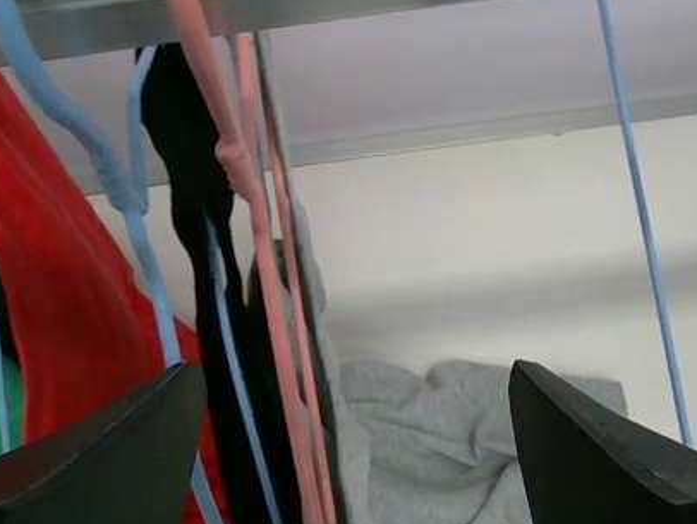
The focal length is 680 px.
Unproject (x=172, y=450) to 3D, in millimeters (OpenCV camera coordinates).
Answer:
(-33, 36, 126)

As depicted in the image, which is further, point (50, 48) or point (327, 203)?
point (327, 203)

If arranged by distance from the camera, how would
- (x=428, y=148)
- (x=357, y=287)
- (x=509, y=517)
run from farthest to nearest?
(x=428, y=148)
(x=357, y=287)
(x=509, y=517)

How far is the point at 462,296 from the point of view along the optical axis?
23.17 inches

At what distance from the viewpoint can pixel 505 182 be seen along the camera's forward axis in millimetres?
634

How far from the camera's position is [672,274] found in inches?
23.17

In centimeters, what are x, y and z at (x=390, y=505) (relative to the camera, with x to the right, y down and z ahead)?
(2.8, 16.2, 43.9)

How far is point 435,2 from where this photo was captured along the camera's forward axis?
96 millimetres

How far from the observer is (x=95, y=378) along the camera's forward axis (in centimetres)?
35.4

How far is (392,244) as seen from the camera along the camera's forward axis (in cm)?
61.3

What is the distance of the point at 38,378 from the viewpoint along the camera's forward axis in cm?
29.9

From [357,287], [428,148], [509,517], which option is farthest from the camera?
[428,148]

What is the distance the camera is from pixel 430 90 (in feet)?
2.072

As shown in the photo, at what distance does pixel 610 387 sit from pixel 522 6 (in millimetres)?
319

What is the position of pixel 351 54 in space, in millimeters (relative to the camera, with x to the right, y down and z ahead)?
(2, -175, 578)

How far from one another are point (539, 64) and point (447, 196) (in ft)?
0.479

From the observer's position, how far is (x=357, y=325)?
583mm

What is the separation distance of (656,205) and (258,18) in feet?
1.976

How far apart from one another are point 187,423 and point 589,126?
613 mm

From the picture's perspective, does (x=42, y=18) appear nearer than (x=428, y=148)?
Yes

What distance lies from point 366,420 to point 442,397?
0.228 ft

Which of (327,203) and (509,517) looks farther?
(327,203)

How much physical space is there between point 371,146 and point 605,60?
0.231 meters
